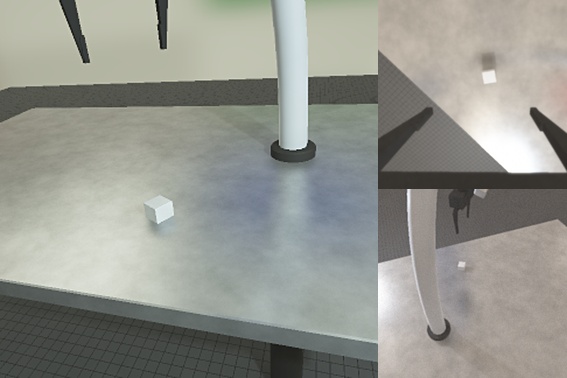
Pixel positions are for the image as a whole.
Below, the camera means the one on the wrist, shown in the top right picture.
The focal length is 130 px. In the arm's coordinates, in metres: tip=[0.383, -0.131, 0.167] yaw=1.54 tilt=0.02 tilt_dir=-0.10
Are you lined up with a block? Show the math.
Block: pixel (489, 76)
Where the gripper would land: (486, 73)
Error right in the picture ≈ 0.005 m
Error up in the picture ≈ -0.008 m
Picture right, in the arm's axes = (cos(yaw), sin(yaw)) = (cos(1.54), sin(1.54)) = (0.031, 1.000)
Picture up, in the arm's axes = (-sin(yaw), cos(yaw)) = (-1.000, 0.031)
Move = error right · picture right + error up · picture up = 0.005 · (0.031, 1.000) + (-0.008) · (-1.000, 0.031) = (0.008, 0.005) m
Target = tip + move = (0.383, -0.131) + (0.008, 0.005) = (0.391, -0.126) m
Distance to move = √(0.008² + 0.005²) = 0.009 m
Lined up (within 0.02 m)? 0.009 < 0.02, so yes
